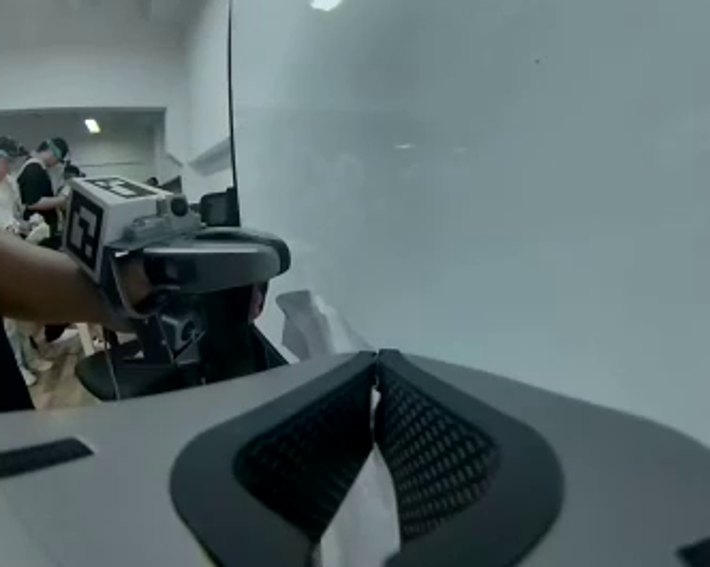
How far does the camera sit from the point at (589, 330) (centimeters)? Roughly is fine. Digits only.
14
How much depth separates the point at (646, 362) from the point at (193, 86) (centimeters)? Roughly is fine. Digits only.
233
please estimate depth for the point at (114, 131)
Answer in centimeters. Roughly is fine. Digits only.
305
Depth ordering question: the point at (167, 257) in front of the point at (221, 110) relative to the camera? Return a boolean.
true
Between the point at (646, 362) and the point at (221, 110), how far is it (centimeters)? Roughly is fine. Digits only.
229
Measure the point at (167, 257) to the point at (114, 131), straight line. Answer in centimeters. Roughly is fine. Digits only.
423
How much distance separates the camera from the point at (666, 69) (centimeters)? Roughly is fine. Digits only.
7
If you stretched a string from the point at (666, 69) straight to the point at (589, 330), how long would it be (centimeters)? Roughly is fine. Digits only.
12
